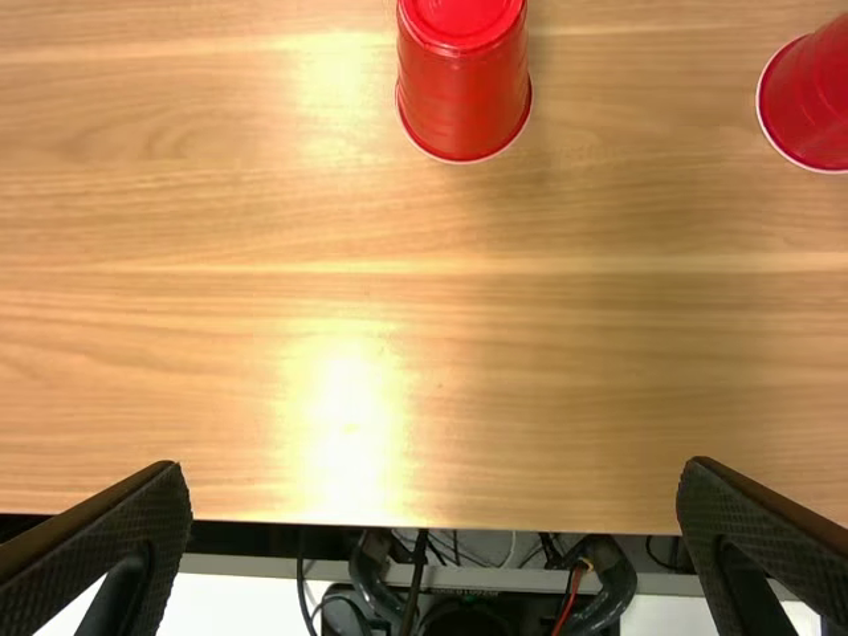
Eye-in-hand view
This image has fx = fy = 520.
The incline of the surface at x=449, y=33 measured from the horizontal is 3°.
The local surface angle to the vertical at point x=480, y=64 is 11°.
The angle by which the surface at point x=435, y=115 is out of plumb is 6°.
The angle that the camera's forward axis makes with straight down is 5°.
